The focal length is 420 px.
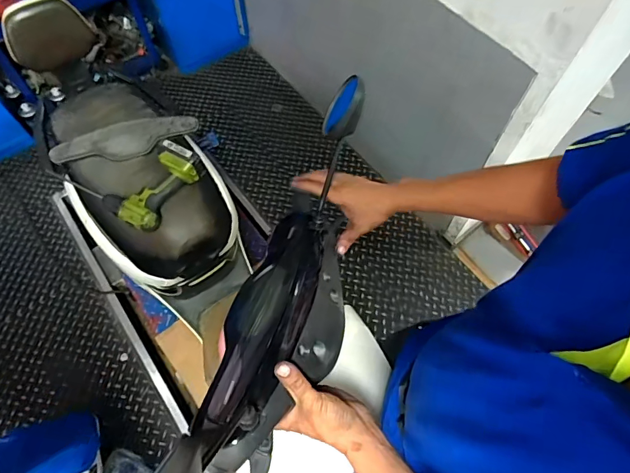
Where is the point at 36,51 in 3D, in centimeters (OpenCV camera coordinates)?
(-67.8, -44.9, 101.9)

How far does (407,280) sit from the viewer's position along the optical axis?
1.744m

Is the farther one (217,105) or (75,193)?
(217,105)

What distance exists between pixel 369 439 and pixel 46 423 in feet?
4.617

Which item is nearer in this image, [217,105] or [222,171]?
[222,171]

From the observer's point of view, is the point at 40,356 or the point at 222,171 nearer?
the point at 40,356

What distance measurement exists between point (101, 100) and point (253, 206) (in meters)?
0.904

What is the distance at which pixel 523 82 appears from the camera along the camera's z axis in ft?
4.211

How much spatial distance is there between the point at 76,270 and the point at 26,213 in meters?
0.398

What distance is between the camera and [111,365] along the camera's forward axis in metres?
1.597

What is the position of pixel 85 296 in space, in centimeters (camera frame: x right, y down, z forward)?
(-92.9, 24.1, 169.5)

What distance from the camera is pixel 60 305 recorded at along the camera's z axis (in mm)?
1688

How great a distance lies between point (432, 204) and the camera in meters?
0.630

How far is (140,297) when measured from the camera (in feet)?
5.595

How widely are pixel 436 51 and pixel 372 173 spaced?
68.5cm

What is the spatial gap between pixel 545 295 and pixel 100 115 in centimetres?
108.4

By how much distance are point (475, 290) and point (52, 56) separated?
1.616m

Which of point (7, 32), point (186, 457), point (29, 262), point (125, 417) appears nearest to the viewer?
point (186, 457)

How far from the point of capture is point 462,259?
177.6cm

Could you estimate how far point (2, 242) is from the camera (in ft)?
5.925

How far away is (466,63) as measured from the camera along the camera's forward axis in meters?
1.371

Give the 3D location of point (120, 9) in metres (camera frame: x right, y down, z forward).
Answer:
(-0.989, -1.153, 2.133)

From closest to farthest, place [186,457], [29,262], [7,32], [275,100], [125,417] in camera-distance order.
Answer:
[186,457] < [7,32] < [125,417] < [29,262] < [275,100]
